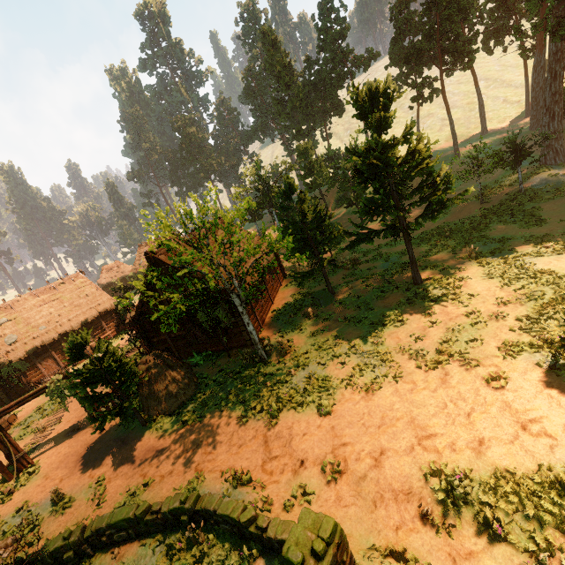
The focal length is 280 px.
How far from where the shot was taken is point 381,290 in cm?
1841

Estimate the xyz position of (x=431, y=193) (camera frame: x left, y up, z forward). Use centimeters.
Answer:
(-759, 453, 1442)

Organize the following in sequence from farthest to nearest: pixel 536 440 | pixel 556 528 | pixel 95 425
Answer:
1. pixel 95 425
2. pixel 536 440
3. pixel 556 528

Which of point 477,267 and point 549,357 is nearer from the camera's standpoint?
point 549,357

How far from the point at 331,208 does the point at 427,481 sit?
51776mm

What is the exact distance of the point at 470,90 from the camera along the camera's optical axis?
6412cm

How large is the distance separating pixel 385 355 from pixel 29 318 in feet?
109

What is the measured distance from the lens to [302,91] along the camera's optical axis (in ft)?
196

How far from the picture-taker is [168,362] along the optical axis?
16.2m

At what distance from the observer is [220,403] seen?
1502 cm

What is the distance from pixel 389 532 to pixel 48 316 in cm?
3416

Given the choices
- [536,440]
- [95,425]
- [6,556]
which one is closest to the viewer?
[536,440]

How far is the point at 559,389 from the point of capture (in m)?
9.08

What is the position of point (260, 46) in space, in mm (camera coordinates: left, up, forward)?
(5240, 57209, 68438)

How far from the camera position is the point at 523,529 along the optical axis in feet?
22.3

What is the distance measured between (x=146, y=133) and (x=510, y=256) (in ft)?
269

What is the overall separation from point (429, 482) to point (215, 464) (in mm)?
8105

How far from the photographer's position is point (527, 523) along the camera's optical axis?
682cm

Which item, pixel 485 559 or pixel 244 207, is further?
pixel 244 207

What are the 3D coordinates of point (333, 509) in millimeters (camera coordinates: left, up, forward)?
(-1600, -7167, 8906)

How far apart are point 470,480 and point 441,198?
1246 cm

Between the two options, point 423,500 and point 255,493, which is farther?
point 255,493

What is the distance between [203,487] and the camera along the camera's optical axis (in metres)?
10.8
